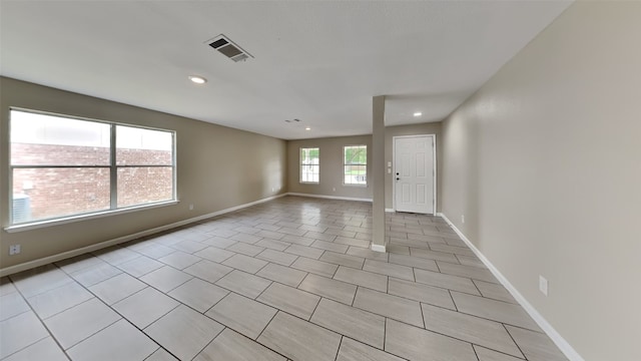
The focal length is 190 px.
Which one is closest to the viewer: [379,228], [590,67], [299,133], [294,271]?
[590,67]

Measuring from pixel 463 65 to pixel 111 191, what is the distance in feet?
17.3

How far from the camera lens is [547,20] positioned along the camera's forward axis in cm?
141

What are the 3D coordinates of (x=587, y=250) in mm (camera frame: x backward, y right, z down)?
(-1191, 1644, 429)

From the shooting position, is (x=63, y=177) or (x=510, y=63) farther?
(x=63, y=177)

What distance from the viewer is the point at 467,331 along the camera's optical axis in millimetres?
1485

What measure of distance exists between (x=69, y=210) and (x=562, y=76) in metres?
5.62

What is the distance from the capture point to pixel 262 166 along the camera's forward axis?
6594mm

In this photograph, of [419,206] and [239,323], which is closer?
[239,323]

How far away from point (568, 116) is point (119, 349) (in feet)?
11.4

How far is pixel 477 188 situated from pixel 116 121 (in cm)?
565

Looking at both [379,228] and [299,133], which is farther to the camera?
[299,133]

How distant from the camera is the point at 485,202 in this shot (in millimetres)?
2482

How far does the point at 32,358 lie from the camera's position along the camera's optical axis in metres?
1.29

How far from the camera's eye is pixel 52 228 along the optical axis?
2.60 meters

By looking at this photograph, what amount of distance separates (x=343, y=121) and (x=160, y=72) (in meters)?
3.44

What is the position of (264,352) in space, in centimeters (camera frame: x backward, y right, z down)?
(-133, -38, 118)

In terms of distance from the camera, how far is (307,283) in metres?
2.10

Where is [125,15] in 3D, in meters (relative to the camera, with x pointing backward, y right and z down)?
(-1.36, -1.37, -1.16)

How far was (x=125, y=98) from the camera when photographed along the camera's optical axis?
301 centimetres

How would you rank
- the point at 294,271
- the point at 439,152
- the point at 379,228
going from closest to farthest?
the point at 294,271, the point at 379,228, the point at 439,152

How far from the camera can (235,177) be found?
554 centimetres

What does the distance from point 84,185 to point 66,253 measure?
967 mm
